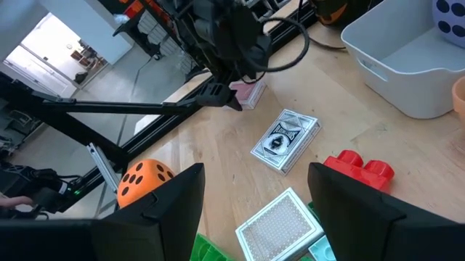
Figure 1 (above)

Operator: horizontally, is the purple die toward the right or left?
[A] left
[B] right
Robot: B
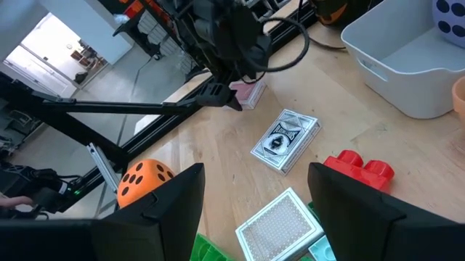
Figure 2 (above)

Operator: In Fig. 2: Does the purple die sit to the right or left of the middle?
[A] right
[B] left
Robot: A
